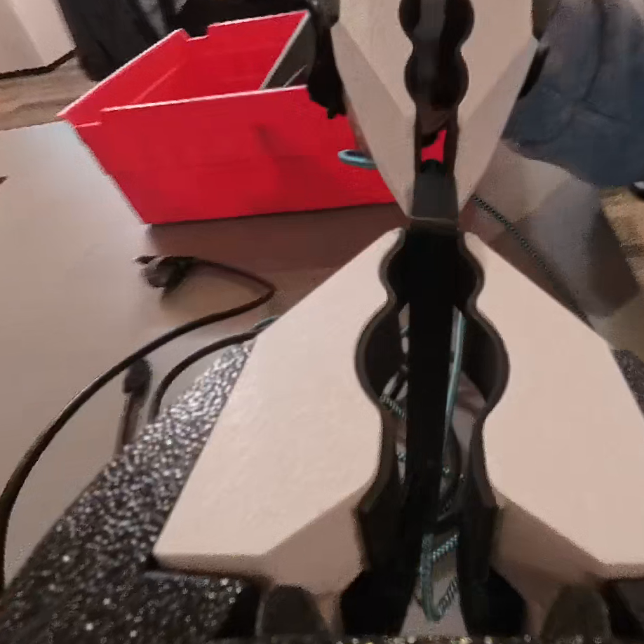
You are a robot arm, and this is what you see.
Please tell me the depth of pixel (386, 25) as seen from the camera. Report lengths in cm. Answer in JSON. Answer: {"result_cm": 16.3}
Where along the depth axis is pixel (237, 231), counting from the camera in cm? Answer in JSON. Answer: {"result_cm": 46.5}
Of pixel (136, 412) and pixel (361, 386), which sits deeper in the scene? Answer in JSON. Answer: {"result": "pixel (136, 412)"}
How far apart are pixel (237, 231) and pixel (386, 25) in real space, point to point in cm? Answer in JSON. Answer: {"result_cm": 31.2}
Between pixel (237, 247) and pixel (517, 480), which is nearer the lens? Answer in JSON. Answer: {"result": "pixel (517, 480)"}
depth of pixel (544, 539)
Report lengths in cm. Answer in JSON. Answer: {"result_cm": 6.4}
